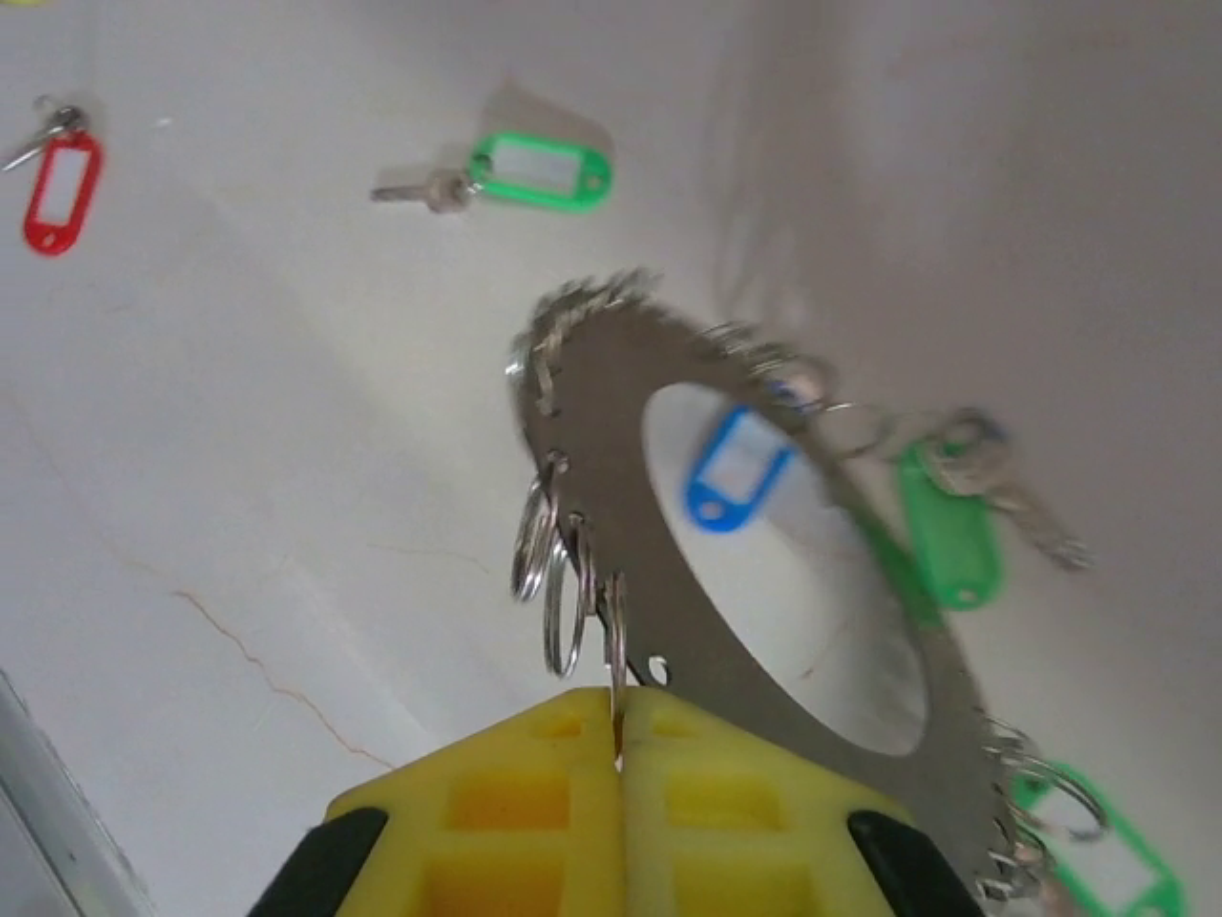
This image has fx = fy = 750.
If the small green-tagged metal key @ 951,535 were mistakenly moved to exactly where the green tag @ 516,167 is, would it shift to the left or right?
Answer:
left
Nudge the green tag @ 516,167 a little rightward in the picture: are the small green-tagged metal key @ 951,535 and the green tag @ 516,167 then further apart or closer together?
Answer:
closer together
